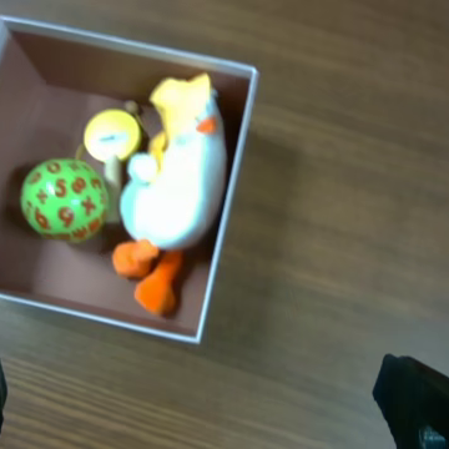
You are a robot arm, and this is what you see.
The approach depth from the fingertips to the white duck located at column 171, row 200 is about 189 mm.
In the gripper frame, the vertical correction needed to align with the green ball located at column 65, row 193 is 31 mm down.
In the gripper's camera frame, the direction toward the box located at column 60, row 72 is up.
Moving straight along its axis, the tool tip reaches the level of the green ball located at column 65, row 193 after 202 mm.
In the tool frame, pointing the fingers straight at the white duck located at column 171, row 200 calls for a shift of 22 mm left and 30 mm down.
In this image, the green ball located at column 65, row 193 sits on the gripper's left.
